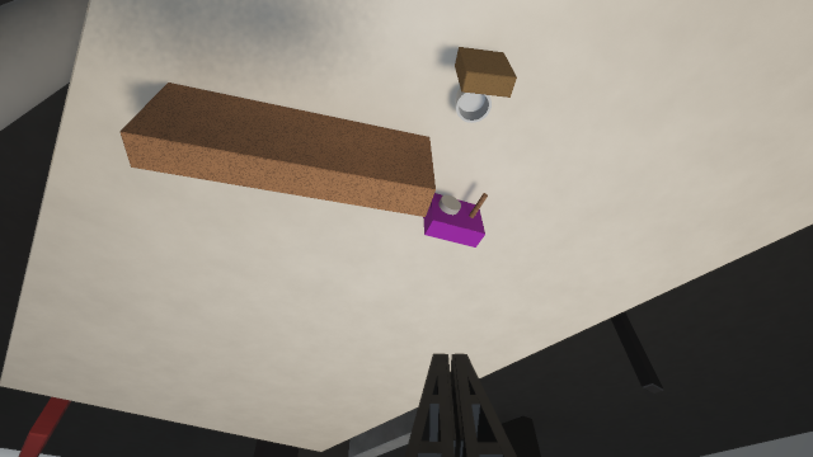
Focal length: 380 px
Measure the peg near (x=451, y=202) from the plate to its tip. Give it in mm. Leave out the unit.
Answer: 8
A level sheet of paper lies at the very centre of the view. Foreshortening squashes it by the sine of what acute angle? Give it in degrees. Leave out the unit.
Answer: 45
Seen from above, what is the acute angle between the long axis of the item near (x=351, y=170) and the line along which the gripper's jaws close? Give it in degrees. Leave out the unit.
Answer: 15
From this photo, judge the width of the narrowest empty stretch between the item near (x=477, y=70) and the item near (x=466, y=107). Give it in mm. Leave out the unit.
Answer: 11
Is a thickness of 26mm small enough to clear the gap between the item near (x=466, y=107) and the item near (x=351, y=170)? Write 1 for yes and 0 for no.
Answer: 1
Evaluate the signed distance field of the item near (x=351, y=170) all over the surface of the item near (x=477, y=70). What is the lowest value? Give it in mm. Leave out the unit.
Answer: 73
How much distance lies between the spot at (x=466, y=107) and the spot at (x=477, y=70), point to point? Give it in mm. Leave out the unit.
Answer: 68
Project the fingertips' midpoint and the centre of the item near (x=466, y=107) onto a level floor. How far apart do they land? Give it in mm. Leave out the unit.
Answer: 66
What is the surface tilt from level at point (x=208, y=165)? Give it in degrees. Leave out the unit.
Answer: 0
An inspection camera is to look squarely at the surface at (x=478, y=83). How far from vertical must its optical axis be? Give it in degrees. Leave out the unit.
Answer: 0
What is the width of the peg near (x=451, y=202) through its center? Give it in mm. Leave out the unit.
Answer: 24
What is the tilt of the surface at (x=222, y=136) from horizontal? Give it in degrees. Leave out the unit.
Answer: 90
